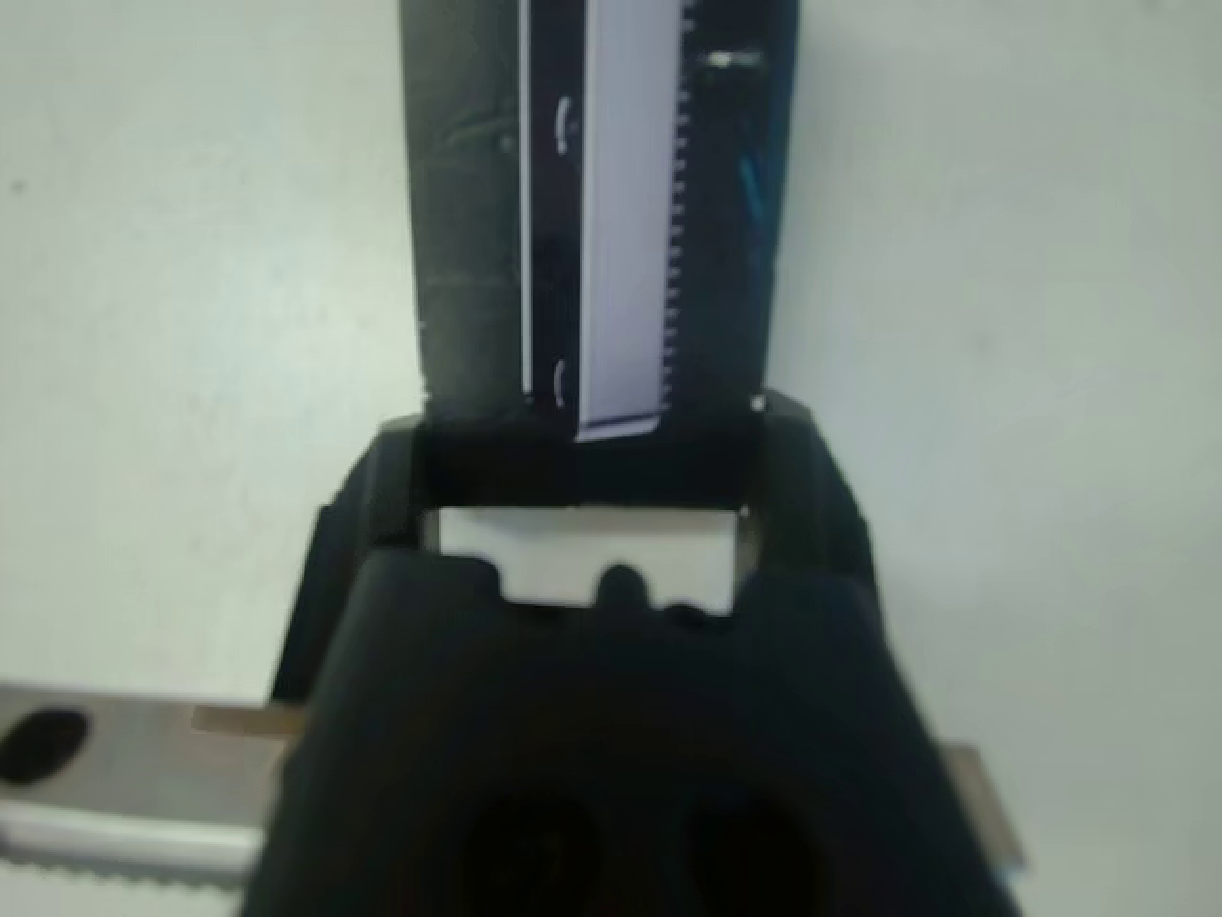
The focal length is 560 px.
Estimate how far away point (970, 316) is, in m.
0.12
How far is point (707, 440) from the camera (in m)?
0.09
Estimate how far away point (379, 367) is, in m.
0.13
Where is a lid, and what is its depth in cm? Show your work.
Location: (611, 213)
Opposite edges: (413, 224), (778, 224)
Size in pixels = 778 − 413 = 365 px
True size ≈ 5.7 cm
Depth = focal length × true size ÷ size in pixels = 560 × 5.7 ÷ 365 = 8.7 cm
